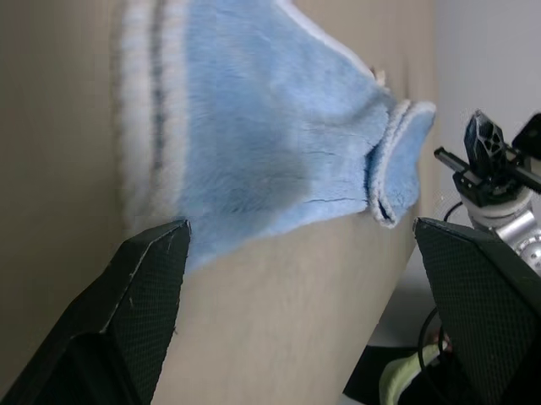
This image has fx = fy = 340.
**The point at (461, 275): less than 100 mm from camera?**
Yes

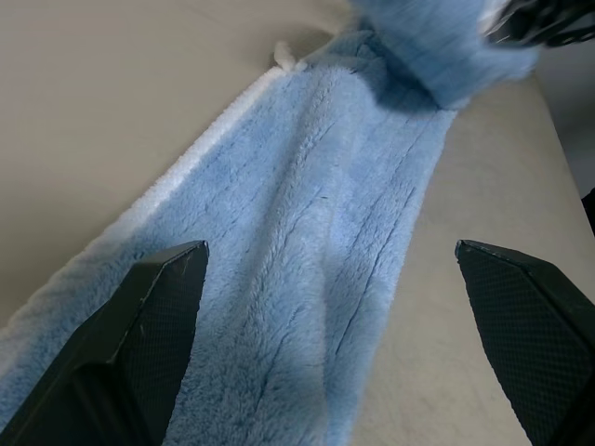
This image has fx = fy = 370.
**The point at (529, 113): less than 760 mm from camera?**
Yes

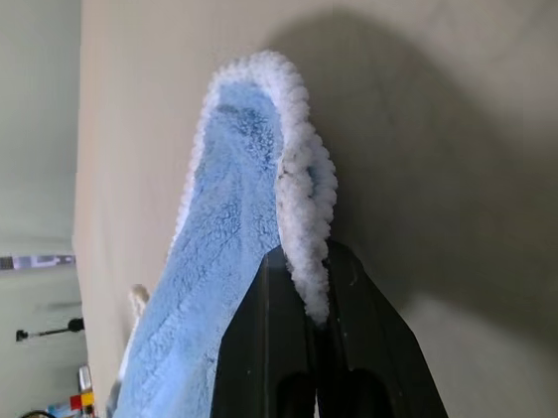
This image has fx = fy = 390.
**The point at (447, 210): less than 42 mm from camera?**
No

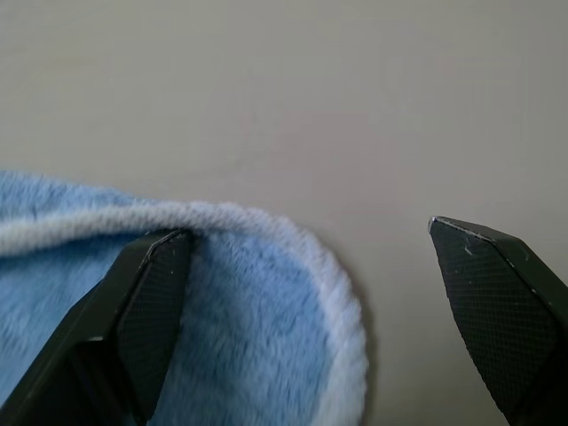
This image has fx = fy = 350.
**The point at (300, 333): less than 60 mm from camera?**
No

